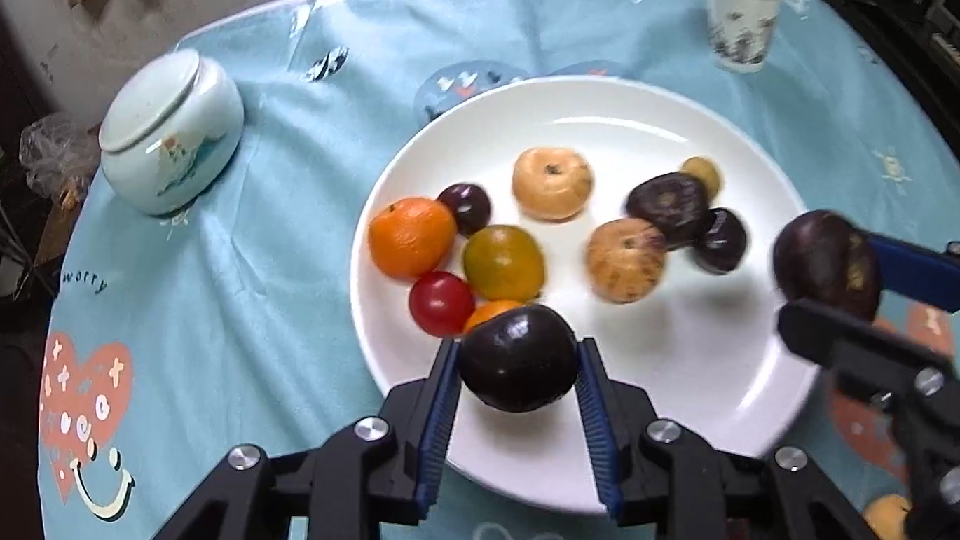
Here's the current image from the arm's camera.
For a 2 centimetres opening, is the smooth dark purple plum seen at x=519, y=366 narrow enough? True or false?
Answer: false
From the camera, how far is the smooth dark purple plum seen at x=519, y=366 (cm)?
Answer: 10.7 centimetres
The white round plate seen at x=698, y=412 and the smooth dark purple plum seen at x=519, y=366: distance (cm)?
Answer: 13.1 centimetres
How far away from the viewer does the white round plate seen at x=698, y=412 sit (cm)?
Answer: 18.7 centimetres
